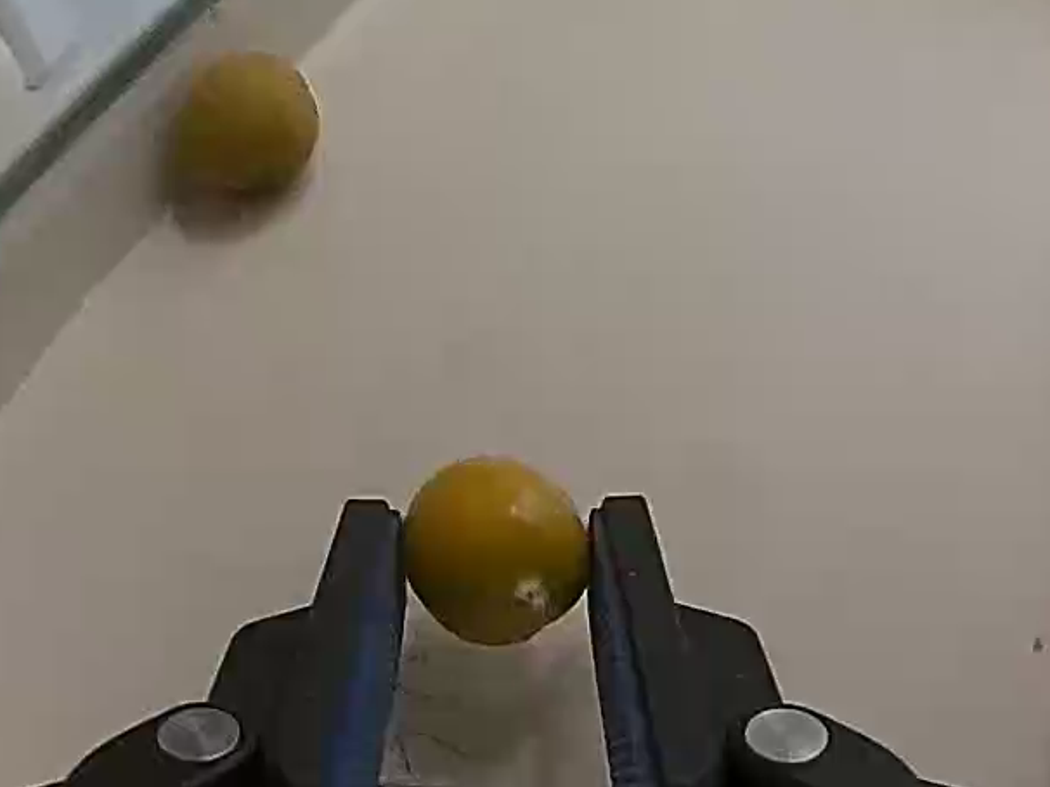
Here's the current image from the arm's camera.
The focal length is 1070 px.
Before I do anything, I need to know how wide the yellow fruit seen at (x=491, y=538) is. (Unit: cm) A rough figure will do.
Roughly 2 centimetres.
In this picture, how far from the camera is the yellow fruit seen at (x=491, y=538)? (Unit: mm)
112 millimetres.
